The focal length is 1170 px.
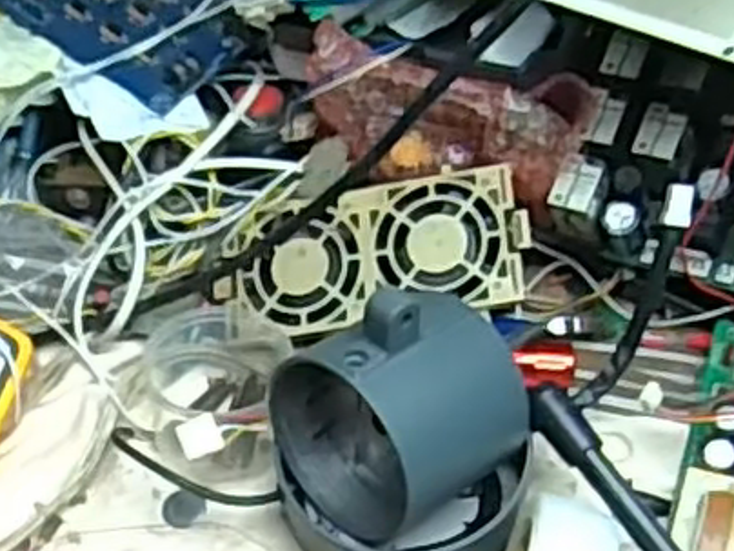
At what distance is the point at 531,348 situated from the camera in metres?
0.54

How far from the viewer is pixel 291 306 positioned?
0.54m

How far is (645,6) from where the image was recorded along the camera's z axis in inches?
18.09

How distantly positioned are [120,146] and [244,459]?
16.5cm

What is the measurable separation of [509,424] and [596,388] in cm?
6.5

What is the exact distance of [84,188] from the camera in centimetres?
60.0

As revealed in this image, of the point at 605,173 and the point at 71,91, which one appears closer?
the point at 605,173

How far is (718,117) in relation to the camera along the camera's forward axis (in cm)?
51.9

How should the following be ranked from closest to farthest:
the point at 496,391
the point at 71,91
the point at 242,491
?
the point at 496,391
the point at 242,491
the point at 71,91

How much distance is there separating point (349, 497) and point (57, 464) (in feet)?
0.46

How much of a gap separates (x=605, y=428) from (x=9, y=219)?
317mm

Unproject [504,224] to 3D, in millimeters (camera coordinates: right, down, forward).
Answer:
(61, -22, 527)

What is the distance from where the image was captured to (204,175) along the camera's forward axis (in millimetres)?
566

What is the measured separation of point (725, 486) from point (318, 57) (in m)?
0.26

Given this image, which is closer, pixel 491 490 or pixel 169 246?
pixel 491 490

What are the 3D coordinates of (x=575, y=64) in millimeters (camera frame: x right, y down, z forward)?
(91, -92, 524)

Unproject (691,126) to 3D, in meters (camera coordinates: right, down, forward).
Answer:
(0.144, -0.065, 0.529)

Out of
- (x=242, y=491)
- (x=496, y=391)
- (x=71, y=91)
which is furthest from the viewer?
(x=71, y=91)

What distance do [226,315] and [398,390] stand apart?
140mm

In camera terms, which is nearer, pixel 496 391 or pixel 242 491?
pixel 496 391

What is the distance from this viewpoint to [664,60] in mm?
530

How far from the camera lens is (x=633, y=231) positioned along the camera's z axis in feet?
1.77

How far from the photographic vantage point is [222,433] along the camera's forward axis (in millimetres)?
475
